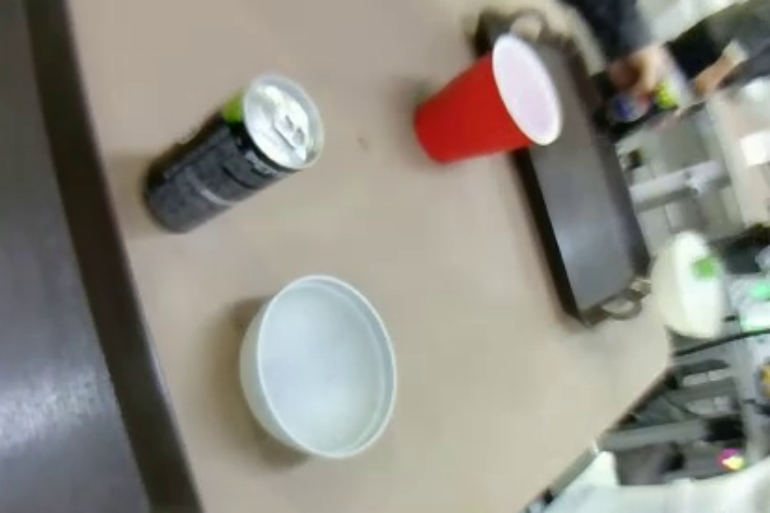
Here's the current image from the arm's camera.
Operator: For a two-finger grasp, how wide is the dark can @ (265, 137) in cm?
Robot: 4.7
Operator: Now determine: the red cup @ (502, 109) or the dark can @ (265, 137), which is farther from the camera?
Robot: red cup
Operator: Guess how far the white bowl @ (316, 360) is from the lens. Give it in cm.
Robot: 46.9
